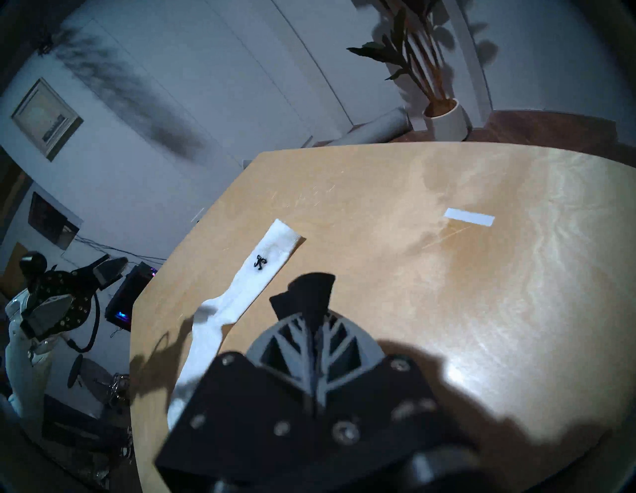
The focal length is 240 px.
### From where this photo was taken, how far away is point (x=139, y=34)? Reply in plain English.
That's 1.404 metres.

### From where this photo was taken, how far away is point (x=212, y=196)? Reply in plain English.
That's 2.112 metres.

### From where this photo was taken, how far away is point (x=400, y=276)? Reply in plain English.
That's 0.209 metres.

### From where this photo was taken, how far away is point (x=174, y=232)? Reply in plain English.
That's 2.003 metres.

### From where this photo was taken, how far away is point (x=404, y=311)? Reply in plain English.
That's 0.190 metres.

### From where this photo was taken, how far away is point (x=494, y=360)? Reply in plain English.
That's 0.133 metres.

### Next, the distance between point (x=174, y=232) and point (x=400, y=276). Reply in plain English.
Close to 2.209 metres.

